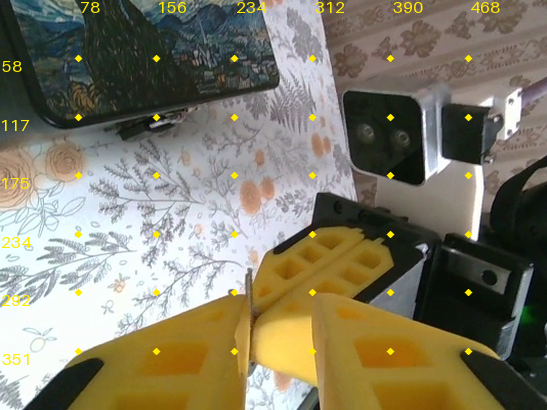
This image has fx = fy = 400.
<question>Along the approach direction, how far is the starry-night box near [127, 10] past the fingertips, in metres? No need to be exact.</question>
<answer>0.18 m</answer>
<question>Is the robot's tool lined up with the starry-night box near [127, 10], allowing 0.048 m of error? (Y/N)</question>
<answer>N</answer>
